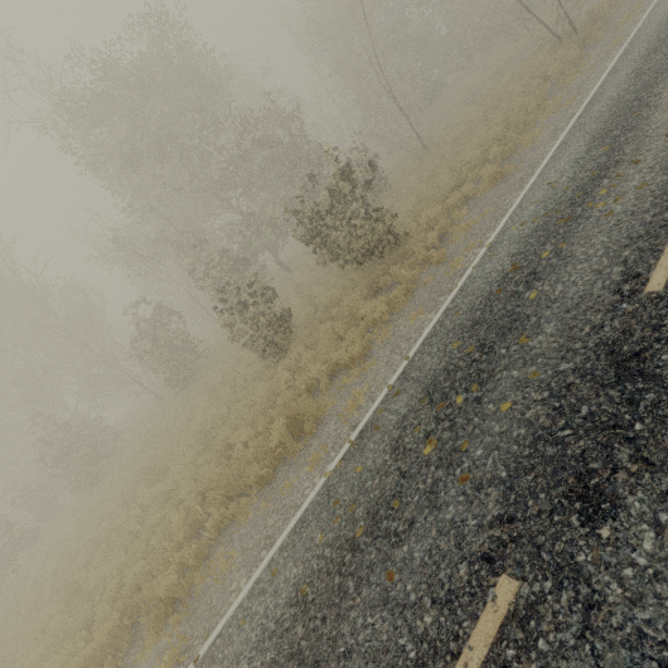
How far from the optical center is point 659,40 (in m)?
9.87

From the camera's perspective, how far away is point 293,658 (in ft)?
14.4

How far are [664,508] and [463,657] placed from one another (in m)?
1.96

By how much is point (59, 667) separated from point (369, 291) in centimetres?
1149

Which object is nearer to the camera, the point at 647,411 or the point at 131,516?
the point at 647,411

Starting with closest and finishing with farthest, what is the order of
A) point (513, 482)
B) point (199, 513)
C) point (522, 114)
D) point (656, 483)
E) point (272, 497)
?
point (656, 483)
point (513, 482)
point (272, 497)
point (199, 513)
point (522, 114)

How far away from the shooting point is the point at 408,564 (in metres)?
4.25

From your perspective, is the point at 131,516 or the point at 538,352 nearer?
the point at 538,352

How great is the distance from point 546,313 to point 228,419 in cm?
1013

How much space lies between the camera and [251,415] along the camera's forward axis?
35.0 feet

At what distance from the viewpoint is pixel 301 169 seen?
20.4m

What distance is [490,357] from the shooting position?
19.0 ft

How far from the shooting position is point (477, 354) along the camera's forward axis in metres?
6.08

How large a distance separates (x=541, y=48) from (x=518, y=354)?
19806 millimetres

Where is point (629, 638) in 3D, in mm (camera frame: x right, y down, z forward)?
(1960, 2030, 2718)

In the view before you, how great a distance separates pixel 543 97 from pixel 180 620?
17.1 m

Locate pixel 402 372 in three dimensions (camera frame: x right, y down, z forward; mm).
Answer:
(1223, 707, 7331)

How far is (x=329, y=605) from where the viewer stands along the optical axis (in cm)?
457

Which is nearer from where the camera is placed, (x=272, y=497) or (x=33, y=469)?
(x=272, y=497)

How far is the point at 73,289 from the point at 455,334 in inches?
1097

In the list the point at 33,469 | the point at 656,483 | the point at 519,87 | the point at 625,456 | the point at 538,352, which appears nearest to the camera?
the point at 656,483

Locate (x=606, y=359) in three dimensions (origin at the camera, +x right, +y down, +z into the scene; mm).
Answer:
(2892, 284, 4424)

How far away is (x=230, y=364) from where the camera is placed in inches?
682
